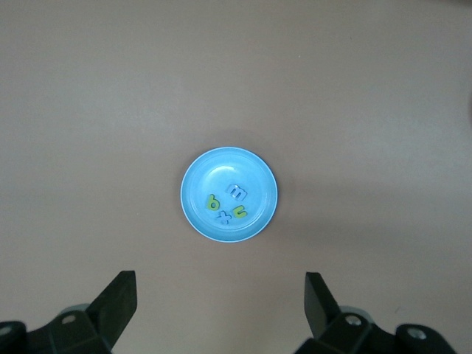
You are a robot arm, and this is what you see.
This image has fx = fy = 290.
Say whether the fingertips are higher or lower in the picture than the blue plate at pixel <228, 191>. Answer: In the picture, the fingertips appear lower than the blue plate at pixel <228, 191>.
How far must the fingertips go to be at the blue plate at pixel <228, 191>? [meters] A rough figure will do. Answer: approx 0.45 m
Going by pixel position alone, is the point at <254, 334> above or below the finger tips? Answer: The point at <254, 334> appears below the finger tips in the camera image.
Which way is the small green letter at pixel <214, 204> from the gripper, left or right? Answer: My answer: left.
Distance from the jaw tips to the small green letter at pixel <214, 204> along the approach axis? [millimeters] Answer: Close to 445 mm.
